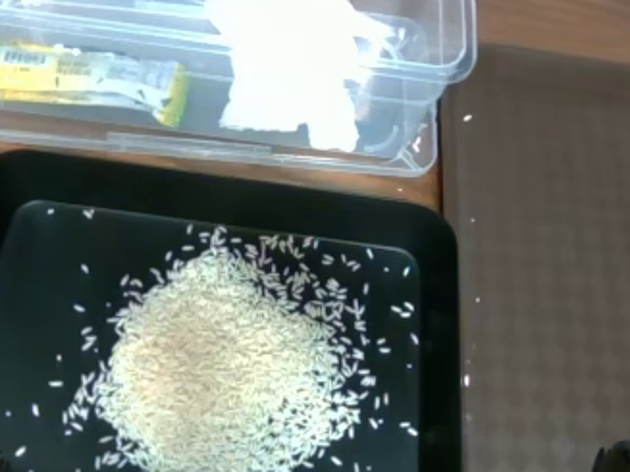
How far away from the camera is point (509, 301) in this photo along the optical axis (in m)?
0.387

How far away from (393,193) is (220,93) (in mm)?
129

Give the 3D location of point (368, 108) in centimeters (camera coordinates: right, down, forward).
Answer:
(3.1, -7.4, 37.0)

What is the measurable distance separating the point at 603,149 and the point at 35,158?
0.380 metres

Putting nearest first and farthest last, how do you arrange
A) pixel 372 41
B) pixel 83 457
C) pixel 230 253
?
pixel 83 457 → pixel 230 253 → pixel 372 41

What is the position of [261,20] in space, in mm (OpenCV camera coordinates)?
(-37, -146, 428)

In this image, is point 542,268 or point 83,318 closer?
point 83,318

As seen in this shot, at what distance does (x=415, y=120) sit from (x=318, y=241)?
9.4cm

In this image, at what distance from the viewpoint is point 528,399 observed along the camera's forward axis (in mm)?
359

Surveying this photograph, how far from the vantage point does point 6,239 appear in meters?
0.360

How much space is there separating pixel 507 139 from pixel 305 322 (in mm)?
202

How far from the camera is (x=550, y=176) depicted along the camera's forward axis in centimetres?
43.6

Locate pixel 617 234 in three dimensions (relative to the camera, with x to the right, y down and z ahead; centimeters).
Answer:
(20.2, -0.1, 42.2)

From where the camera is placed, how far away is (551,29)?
0.507 m

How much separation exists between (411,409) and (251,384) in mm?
90

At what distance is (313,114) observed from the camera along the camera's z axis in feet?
1.266

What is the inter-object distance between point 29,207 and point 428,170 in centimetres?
25.5

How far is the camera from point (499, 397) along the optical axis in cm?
35.8

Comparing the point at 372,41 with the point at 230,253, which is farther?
the point at 372,41

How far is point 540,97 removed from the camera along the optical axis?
0.469m

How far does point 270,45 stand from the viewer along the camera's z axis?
0.327 meters

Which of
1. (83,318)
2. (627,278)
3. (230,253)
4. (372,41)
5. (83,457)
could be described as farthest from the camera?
(372,41)

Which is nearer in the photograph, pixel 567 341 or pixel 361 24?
pixel 567 341
